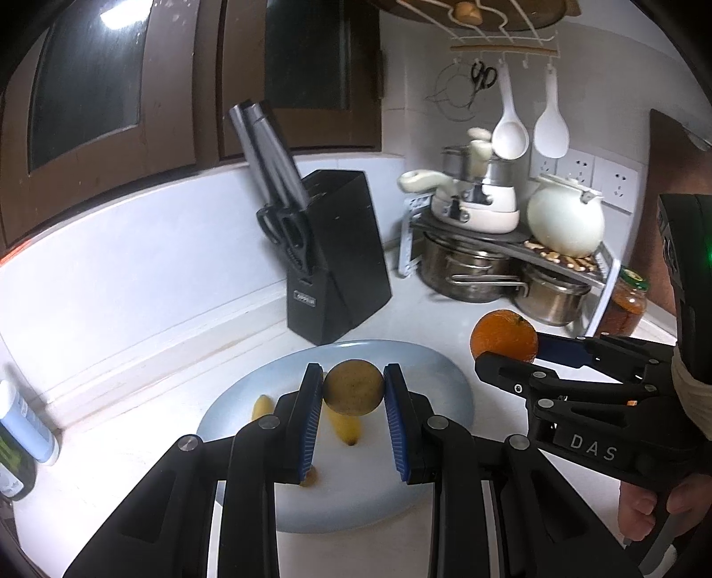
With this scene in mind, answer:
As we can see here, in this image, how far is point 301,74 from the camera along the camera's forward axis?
1.161 feet

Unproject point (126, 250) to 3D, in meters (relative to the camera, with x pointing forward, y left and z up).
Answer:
(0.242, 0.273, 0.061)

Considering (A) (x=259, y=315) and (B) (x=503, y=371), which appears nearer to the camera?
(B) (x=503, y=371)

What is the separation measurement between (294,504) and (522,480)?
21.9cm

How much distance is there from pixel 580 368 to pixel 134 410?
0.665m

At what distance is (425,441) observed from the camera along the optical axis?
0.234ft

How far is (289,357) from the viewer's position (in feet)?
1.099

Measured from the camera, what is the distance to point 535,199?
0.378m

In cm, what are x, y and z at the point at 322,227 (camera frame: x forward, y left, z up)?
(29.6, 3.3, 8.3)

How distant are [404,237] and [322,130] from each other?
0.853ft

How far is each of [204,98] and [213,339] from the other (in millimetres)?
363

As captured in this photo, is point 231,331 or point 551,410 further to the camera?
point 231,331

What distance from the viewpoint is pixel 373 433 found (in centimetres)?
26.3

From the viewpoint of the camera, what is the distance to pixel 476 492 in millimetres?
46

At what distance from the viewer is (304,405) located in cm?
8.7

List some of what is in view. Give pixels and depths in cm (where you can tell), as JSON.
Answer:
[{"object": "jar", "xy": [625, 303]}, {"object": "orange", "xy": [504, 336], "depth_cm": 14.5}, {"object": "round brownish-yellow fruit", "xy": [353, 388], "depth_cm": 11.1}, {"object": "pale blue plate", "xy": [445, 400], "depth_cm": 29.0}]

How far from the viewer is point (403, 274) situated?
55.5cm

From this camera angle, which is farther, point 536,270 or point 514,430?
point 536,270
